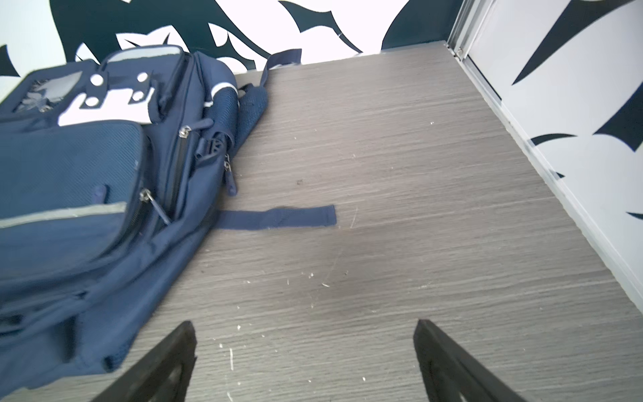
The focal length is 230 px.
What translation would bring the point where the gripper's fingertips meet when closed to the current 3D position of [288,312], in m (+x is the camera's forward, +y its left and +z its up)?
(0.131, 0.019, -0.052)

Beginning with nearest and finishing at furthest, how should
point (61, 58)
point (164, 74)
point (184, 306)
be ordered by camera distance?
point (184, 306)
point (164, 74)
point (61, 58)

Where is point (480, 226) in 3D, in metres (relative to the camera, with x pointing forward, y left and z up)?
(0.250, -0.192, -0.025)

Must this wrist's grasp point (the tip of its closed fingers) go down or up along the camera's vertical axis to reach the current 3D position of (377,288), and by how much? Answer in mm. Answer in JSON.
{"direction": "down", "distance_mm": 31}

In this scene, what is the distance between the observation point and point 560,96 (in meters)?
0.304

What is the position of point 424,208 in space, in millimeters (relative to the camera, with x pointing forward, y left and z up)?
(266, -137, -7)

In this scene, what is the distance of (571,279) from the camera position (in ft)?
0.709

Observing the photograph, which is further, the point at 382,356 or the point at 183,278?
the point at 183,278

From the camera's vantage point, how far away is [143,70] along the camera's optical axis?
0.323m

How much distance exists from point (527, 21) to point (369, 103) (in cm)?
25.4

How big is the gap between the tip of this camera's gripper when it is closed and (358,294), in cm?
14.6

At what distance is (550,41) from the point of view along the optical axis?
31.2 cm

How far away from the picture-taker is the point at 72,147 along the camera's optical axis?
24.6 centimetres

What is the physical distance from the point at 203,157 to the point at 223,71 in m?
0.159

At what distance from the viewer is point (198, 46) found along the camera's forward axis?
427 mm

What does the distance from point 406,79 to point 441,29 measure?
0.160 metres

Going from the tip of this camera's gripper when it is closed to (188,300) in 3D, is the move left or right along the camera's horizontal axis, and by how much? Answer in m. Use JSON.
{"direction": "left", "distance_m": 0.128}

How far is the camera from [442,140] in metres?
0.315

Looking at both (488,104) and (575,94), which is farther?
(488,104)

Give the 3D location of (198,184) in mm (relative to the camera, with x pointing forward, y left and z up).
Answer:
(251, 123, 19)

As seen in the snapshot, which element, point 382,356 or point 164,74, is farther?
point 164,74

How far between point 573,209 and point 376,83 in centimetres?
30.2

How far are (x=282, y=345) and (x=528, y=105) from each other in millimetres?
460

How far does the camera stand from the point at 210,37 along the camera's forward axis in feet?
1.371

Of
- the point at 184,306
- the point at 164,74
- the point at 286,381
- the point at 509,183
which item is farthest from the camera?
the point at 164,74

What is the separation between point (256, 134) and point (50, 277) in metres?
0.266

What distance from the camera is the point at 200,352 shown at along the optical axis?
0.707 feet
